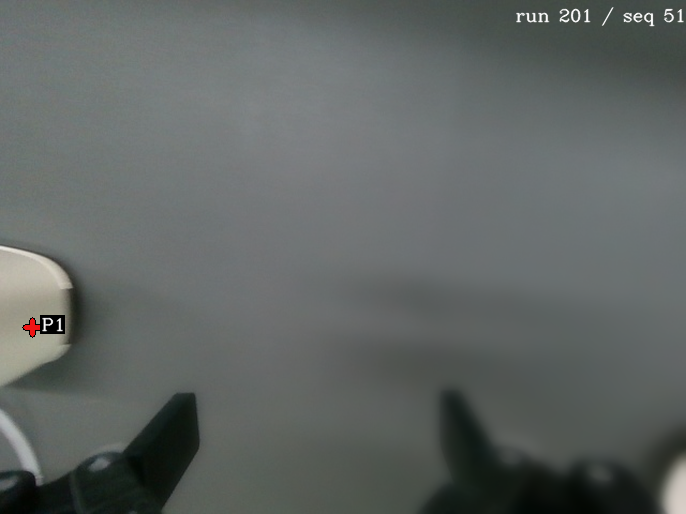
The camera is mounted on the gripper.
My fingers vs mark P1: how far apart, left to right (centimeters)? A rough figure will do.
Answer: Left by 32 cm.
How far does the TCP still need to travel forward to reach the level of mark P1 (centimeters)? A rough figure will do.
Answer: 26 cm.
